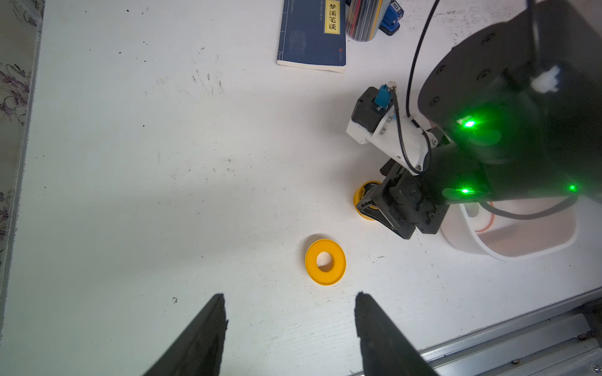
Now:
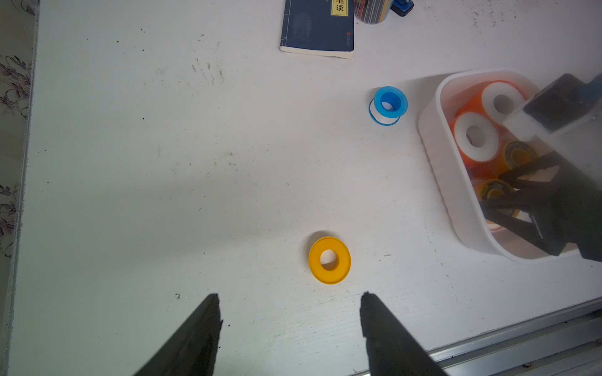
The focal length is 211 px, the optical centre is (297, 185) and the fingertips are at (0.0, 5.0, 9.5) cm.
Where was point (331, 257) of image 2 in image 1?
[327, 259]
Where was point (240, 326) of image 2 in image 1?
[237, 328]
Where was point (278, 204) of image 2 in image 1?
[275, 209]
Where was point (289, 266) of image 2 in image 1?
[287, 269]
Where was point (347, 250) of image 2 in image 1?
[343, 252]
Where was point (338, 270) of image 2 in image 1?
[334, 271]
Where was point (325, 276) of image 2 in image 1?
[321, 277]
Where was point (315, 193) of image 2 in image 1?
[310, 198]
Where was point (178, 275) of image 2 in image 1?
[176, 280]
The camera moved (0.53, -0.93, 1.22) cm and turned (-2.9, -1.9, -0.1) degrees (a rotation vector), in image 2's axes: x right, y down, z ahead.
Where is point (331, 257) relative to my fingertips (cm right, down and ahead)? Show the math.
In image 1: (327, 259)
Lens distortion: small
Corrected for the turn = (327, 259) rotated by (2.9, 1.9, 0.1) degrees = (334, 248)
Shift in y = 248 − 257 = -9 px, too small to triangulate
Depth ≈ 29.3 cm
Right of the camera ≈ 4.7 cm
Down from the camera ≈ 9.4 cm
From the fingertips = (right, down, depth) − fingertips = (4.7, 9.4, 29.3) − (0.0, 5.0, 9.5) = (4.7, 4.4, 19.8) cm
Between the fingers? no
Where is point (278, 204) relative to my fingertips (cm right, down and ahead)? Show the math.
In image 1: (275, 209)
Lens distortion: small
Corrected for the turn = (275, 209) rotated by (2.9, 1.9, 0.1) degrees = (282, 198)
Shift in y = 198 − 204 = -6 px, too small to triangulate
Depth ≈ 30.8 cm
Right of the camera ≈ -2.8 cm
Down from the camera ≈ 2.6 cm
From the fingertips = (right, down, depth) − fingertips = (-2.8, 2.6, 30.8) − (0.0, 5.0, 9.5) = (-2.8, -2.4, 21.3) cm
Between the fingers? no
